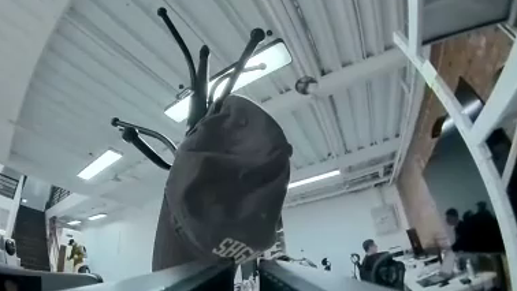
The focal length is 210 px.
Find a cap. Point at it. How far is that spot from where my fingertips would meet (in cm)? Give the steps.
Where the fingertips would meet: at (228, 257), depth ~ 10.7 cm
Cap: at (229, 178), depth ~ 18.6 cm
Ahead = object depth - fingertip depth = 18.6 - 10.7 = 7.9 cm
Right of the fingertips ~ -0.4 cm
Down from the fingertips ~ -3.7 cm
Straight-line distance = sqrt(ahead**2 + right**2 + down**2) = sqrt(7.9**2 + (-0.4)**2 + (-3.7)**2) = 8.7 cm
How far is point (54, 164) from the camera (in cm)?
313.7
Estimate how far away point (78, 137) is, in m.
2.563
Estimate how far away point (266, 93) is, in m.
2.182
